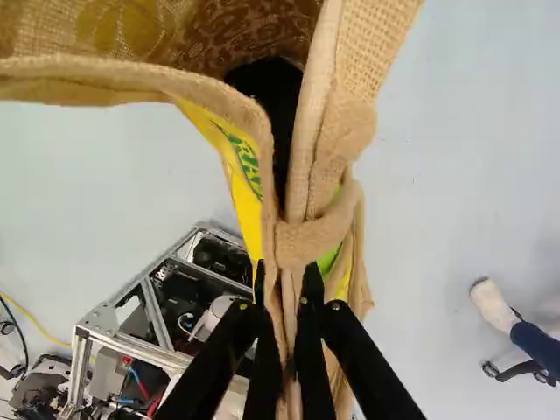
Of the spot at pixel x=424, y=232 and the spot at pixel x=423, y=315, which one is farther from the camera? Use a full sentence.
As for the spot at pixel x=423, y=315 and the spot at pixel x=424, y=232, the farther away is the spot at pixel x=423, y=315.
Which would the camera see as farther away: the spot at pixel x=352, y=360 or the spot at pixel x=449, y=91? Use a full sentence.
Between the spot at pixel x=352, y=360 and the spot at pixel x=449, y=91, the one lying at greater depth is the spot at pixel x=449, y=91.
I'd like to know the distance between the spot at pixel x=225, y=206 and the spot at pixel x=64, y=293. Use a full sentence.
A straight line from the spot at pixel x=225, y=206 to the spot at pixel x=64, y=293 would be 0.959 metres long.
